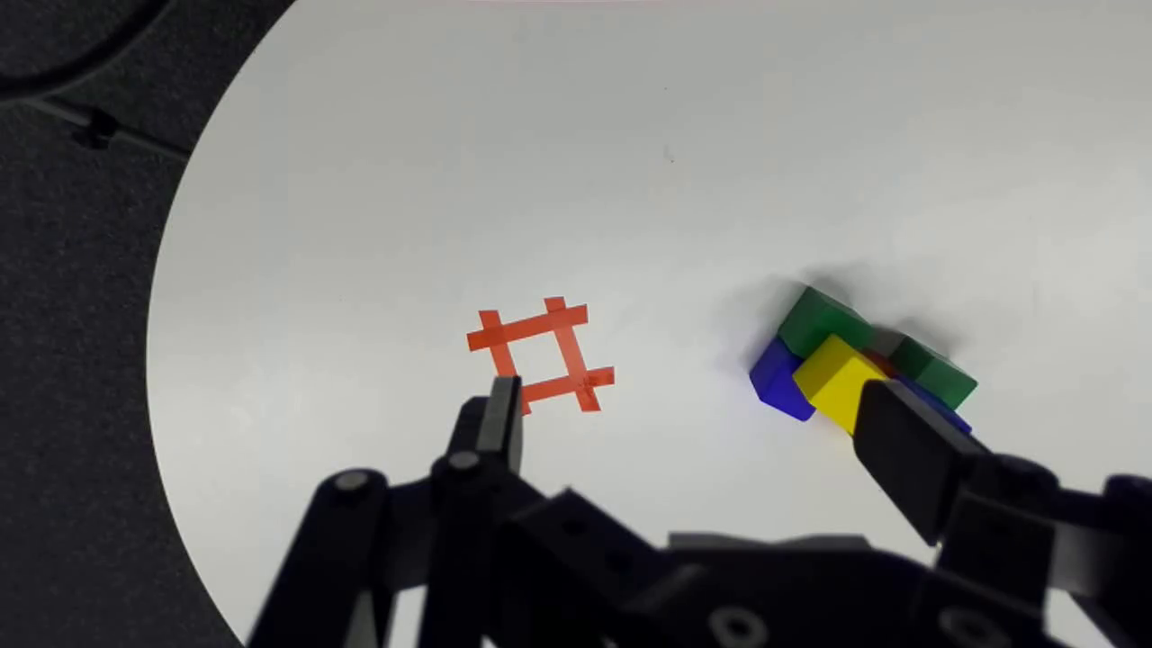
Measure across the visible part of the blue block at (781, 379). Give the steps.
True span ≈ 6.2 cm
Opposite edges: (760, 359), (814, 410)
Apparent span = √((814 − 760)² + (410 − 359)²) = 74 px
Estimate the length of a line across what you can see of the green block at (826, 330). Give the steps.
True span ≈ 4.5 cm
Opposite edges: (812, 352), (843, 305)
Apparent span = √((843 − 812)² + (352 − 305)²) = 56 px
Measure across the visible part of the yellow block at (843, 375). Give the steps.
True span ≈ 5.3 cm
Opposite edges: (818, 410), (860, 354)
Apparent span = √((860 − 818)² + (410 − 354)²) = 70 px
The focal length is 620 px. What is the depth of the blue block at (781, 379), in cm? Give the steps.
Distance from the camera = focal length × true span ÷ apparent span = 620 × 6.2 ÷ 74 = 51.9 cm
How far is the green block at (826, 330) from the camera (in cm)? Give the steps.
Distance from the camera = focal length × true span ÷ apparent span = 620 × 4.5 ÷ 56 = 49.8 cm
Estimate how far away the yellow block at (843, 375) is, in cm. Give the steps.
Distance from the camera = focal length × true span ÷ apparent span = 620 × 5.3 ÷ 70 = 46.9 cm
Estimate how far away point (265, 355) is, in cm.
61.2
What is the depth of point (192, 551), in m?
0.71
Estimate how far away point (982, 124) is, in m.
0.49
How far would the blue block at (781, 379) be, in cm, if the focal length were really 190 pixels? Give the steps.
Distance from the camera = focal length × true span ÷ apparent span = 190 × 6.2 ÷ 74 = 15.9 cm
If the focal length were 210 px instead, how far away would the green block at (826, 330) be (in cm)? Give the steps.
Distance from the camera = focal length × true span ÷ apparent span = 210 × 4.5 ÷ 56 = 16.9 cm
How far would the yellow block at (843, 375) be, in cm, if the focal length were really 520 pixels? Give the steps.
Distance from the camera = focal length × true span ÷ apparent span = 520 × 5.3 ÷ 70 = 39.4 cm
